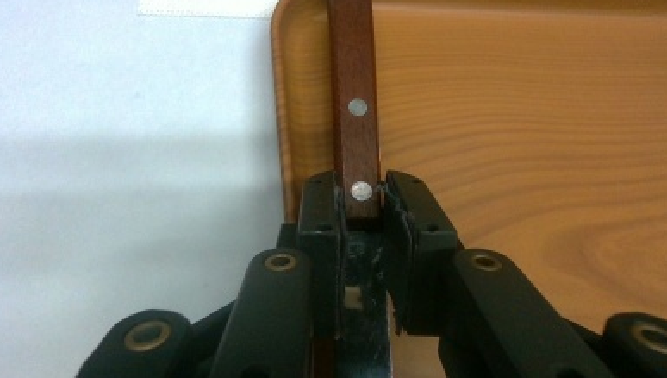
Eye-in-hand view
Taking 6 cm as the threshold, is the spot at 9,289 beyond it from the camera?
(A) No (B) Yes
B
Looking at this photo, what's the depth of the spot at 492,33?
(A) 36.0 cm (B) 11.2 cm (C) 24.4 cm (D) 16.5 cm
D
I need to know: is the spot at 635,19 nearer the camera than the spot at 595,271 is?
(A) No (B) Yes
A
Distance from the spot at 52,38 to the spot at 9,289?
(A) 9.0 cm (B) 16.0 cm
A
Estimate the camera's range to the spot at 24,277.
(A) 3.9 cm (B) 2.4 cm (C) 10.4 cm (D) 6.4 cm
C
